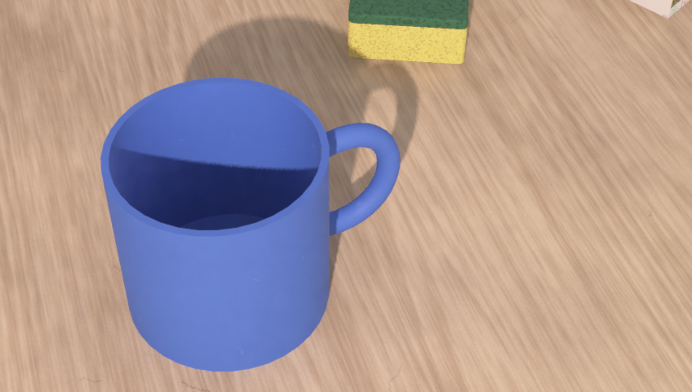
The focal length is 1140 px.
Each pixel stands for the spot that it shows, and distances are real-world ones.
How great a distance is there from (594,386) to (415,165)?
0.142 m

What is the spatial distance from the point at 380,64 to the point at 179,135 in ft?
0.514

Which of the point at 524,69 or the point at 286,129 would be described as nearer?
the point at 286,129

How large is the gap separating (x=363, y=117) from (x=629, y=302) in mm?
162

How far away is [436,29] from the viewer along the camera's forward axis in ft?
1.904

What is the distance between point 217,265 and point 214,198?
3.83 inches

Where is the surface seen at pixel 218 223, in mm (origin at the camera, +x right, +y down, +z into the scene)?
(-57, 12, 512)

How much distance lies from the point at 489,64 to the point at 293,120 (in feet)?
0.567

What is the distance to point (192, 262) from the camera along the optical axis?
1.355 feet

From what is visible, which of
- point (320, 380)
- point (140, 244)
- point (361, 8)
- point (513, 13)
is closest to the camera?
point (140, 244)

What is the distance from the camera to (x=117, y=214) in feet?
1.377

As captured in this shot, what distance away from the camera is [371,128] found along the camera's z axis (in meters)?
0.459

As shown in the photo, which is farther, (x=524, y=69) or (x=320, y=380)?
(x=524, y=69)

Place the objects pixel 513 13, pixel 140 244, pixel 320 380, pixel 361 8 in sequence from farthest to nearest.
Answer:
pixel 513 13 → pixel 361 8 → pixel 320 380 → pixel 140 244

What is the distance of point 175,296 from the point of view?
0.431 metres

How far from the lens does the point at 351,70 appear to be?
0.592 meters

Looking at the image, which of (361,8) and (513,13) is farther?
(513,13)

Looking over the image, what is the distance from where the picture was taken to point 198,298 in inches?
16.84

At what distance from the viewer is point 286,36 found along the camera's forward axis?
0.612 metres

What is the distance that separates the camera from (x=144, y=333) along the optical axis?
18.39 inches

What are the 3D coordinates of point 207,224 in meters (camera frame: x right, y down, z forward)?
(-0.062, 0.013, 0.511)

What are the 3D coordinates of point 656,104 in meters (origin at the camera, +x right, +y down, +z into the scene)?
(0.157, -0.046, 0.577)

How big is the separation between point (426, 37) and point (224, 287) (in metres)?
0.215
